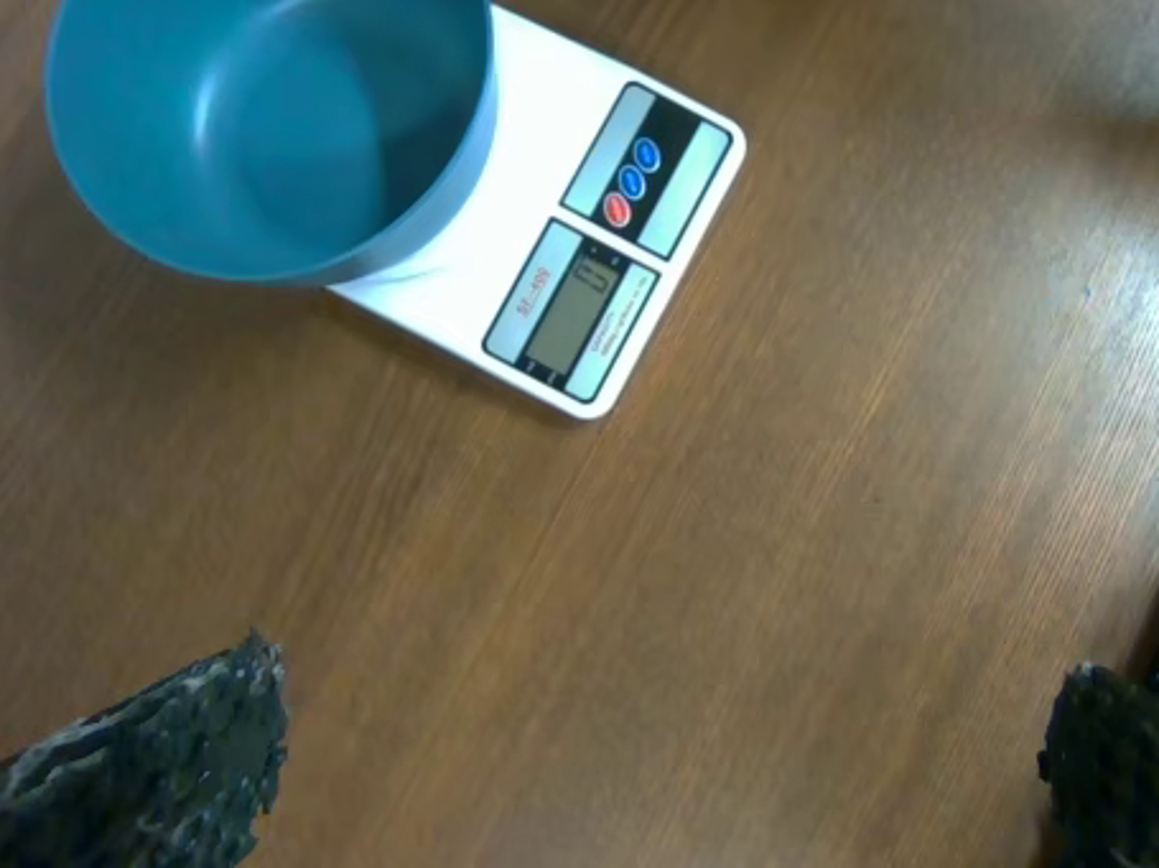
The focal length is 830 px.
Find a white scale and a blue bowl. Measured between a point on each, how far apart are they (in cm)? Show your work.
White scale: at (538, 286), depth: about 36.6 cm
Blue bowl: at (273, 82), depth: about 36.3 cm
Gap across the image: about 14.8 cm
Depth gap = 36.6 - 36.3 = 0.3 cm
Straight-line distance = sqrt(gap across the image^2 + depth gap^2) = sqrt(14.8^2 + 0.3^2) = 14.8 cm
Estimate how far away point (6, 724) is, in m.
0.37
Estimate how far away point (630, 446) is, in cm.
37.6
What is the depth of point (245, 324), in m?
0.39
